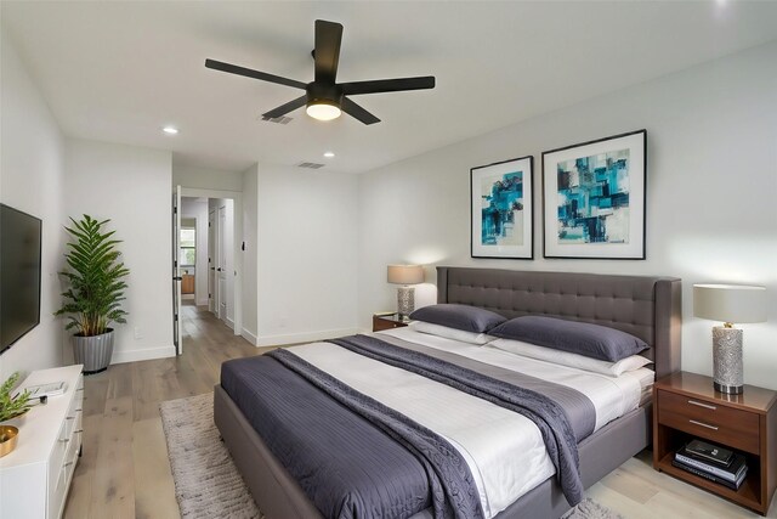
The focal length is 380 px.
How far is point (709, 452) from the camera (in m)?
2.307
